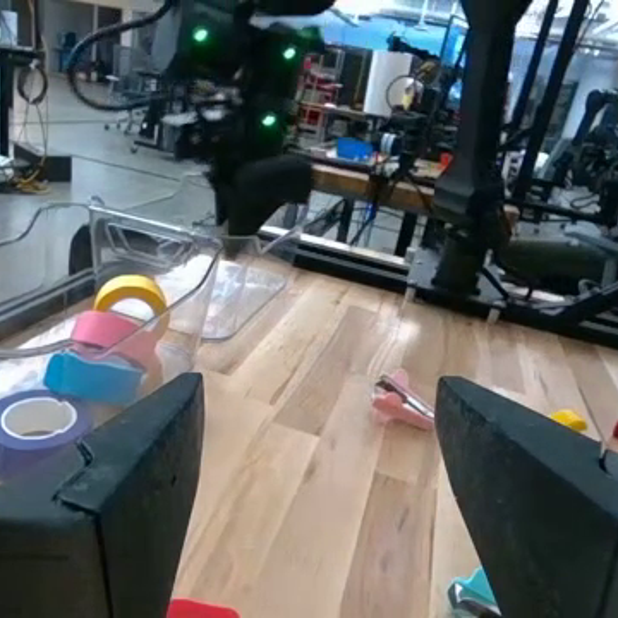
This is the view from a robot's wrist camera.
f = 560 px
Prompt: If the pink stapler remover located at (x=400, y=405) slid steadily leftward across the picture while the blue tape roll located at (x=38, y=419) stayed put, would their side-to-side gap shrink at first?
Response: yes

Prompt: If the blue tape roll located at (x=38, y=419) and the pink stapler remover located at (x=400, y=405) traded places in a tray, with the blue tape roll located at (x=38, y=419) moving to where the pink stapler remover located at (x=400, y=405) is, which way in the image would the blue tape roll located at (x=38, y=419) move, right or left?
Response: right

